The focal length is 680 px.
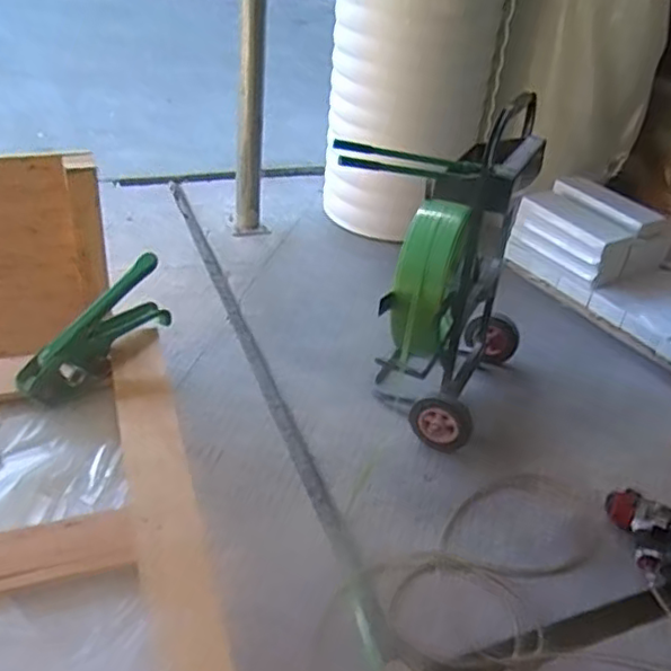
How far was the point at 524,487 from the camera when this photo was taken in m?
2.092

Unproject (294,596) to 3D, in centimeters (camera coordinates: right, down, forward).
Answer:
(-9.8, 63.1, 165.3)

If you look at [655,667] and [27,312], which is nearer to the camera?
[655,667]

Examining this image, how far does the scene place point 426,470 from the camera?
2090mm

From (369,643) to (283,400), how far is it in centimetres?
94.0

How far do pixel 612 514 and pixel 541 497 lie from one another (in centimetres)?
20.1

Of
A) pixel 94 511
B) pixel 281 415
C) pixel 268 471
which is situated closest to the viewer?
pixel 94 511

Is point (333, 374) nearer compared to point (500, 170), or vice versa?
point (500, 170)

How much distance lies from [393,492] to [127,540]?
1271 millimetres

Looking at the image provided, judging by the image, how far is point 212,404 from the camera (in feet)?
7.329

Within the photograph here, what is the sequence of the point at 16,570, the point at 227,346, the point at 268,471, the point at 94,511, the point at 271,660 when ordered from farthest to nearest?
the point at 227,346, the point at 268,471, the point at 271,660, the point at 94,511, the point at 16,570

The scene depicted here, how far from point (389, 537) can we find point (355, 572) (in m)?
0.157

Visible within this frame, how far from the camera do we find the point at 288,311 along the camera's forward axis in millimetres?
2789

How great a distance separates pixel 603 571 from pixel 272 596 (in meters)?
0.884

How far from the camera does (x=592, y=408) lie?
8.150ft

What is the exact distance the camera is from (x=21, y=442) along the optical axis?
0.954m

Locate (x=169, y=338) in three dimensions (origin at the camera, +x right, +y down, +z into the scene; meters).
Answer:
(-0.609, 0.013, 2.511)

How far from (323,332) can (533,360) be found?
853 millimetres

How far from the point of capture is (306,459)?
212.1cm

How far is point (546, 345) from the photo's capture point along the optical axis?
283.5 centimetres

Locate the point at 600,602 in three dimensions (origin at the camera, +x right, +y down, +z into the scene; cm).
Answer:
(67.0, 67.6, 173.2)

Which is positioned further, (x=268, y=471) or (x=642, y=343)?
(x=642, y=343)

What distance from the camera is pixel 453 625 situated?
1643 millimetres
